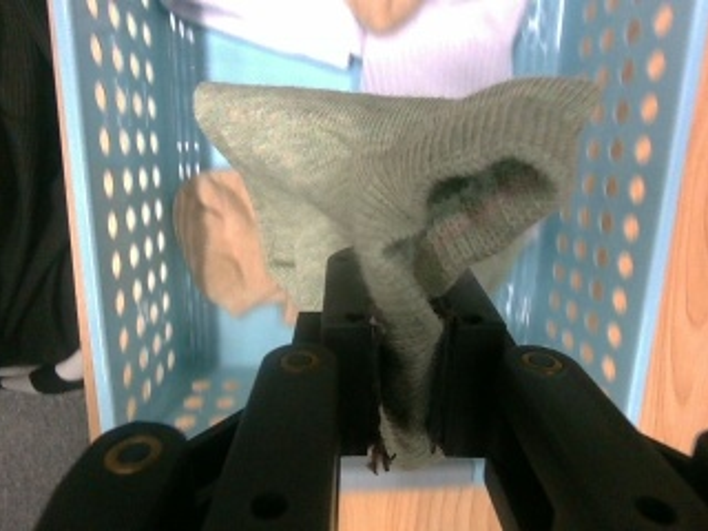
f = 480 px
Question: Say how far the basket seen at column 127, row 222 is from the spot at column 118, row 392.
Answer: about 6.6 centimeters

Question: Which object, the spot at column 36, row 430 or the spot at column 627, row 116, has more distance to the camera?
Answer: the spot at column 36, row 430

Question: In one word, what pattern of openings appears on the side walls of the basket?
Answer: Perforated

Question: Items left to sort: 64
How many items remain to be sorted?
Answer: There are 64 items left to sort.

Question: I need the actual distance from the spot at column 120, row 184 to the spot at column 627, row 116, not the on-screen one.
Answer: about 19.9 centimeters

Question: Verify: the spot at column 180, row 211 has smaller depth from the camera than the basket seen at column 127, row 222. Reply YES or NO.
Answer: NO

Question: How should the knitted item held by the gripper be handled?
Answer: Grip it gently, without snagging the knit.

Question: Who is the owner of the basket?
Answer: The photo does not show who owns the basket.

